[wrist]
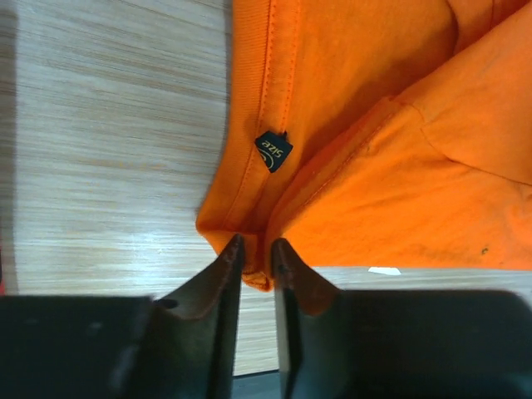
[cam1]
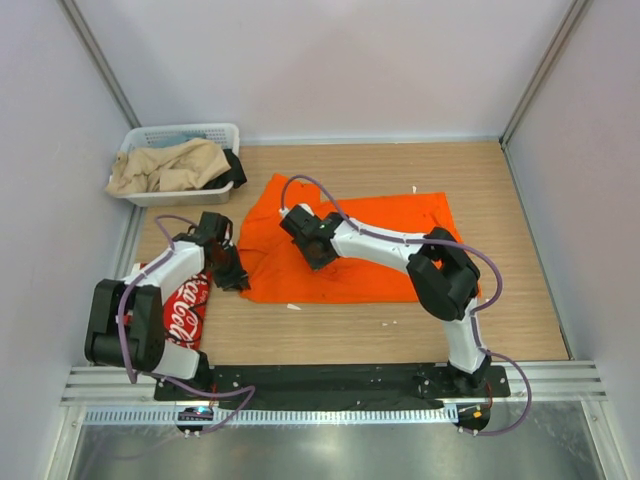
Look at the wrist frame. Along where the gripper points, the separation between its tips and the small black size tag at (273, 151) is 2.0 cm.
